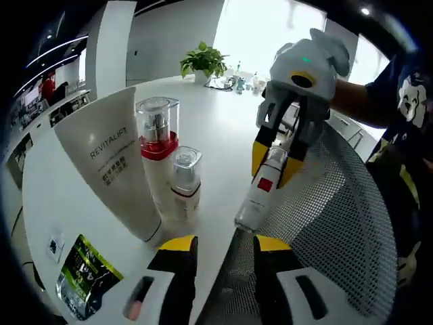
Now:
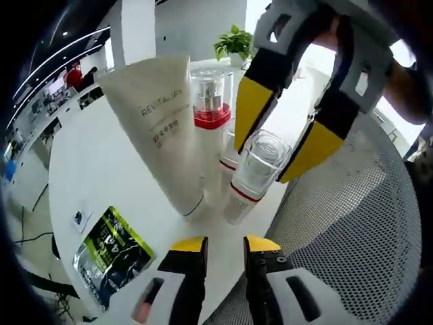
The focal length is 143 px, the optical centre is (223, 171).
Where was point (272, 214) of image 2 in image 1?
[233, 233]
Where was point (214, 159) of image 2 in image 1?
[165, 187]
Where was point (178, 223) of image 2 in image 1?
[143, 249]
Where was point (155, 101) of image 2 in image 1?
[102, 143]
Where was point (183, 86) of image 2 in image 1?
[128, 123]
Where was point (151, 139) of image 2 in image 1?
[101, 178]
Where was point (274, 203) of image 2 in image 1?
[234, 222]
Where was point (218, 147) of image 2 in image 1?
[167, 176]
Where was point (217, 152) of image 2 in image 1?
[166, 181]
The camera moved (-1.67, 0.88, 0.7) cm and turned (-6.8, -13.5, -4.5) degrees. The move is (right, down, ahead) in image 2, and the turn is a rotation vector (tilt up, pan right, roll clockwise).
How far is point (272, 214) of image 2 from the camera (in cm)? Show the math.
Same point in image 1: (233, 233)
Lens distortion: too large to triangulate
Depth ≈ 19.7 cm
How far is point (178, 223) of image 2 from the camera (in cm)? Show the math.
Same point in image 1: (143, 249)
Lens distortion: too large to triangulate
Depth ≈ 18.3 cm
